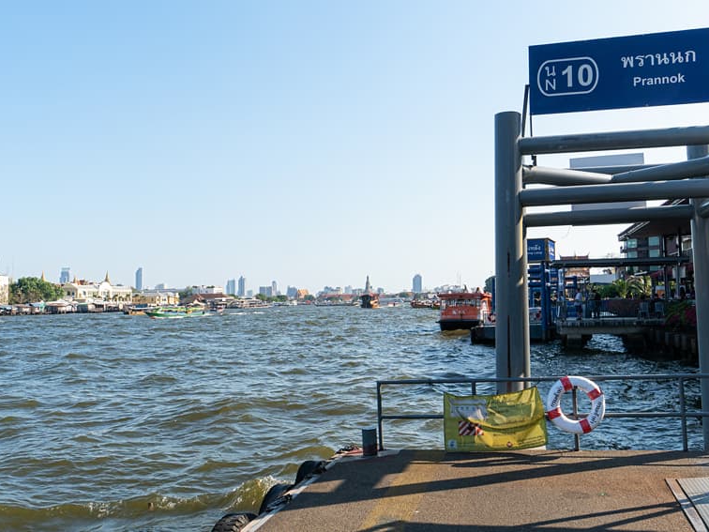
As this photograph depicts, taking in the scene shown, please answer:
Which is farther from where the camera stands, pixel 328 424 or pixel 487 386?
pixel 487 386

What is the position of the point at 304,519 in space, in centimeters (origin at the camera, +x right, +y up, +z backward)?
(-45, -227, -577)

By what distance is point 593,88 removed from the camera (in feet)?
27.3

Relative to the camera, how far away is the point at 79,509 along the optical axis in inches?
418

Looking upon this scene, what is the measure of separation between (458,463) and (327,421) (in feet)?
31.0

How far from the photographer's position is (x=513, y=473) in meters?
6.91

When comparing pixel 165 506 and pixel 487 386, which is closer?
pixel 165 506

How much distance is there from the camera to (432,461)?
7.54 metres

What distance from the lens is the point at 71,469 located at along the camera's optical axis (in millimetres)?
12843

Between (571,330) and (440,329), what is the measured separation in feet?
93.1

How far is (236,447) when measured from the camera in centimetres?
1418

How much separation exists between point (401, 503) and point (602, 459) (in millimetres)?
2759

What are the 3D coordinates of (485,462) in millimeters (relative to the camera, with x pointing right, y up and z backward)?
(1531, -2292, -7439)

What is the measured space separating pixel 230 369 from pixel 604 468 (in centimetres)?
2393

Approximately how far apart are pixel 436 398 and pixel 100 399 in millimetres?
10807

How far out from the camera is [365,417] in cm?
1689

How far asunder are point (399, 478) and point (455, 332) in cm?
5463

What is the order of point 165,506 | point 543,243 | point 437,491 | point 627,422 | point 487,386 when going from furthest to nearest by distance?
point 543,243
point 487,386
point 627,422
point 165,506
point 437,491

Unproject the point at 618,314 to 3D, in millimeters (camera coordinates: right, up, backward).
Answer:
(18209, -3368, -43487)

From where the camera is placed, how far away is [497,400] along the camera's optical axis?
25.8ft

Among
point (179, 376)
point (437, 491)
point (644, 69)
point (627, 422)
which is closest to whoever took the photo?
point (437, 491)

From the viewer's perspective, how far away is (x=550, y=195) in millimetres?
8077

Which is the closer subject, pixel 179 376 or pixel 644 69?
pixel 644 69
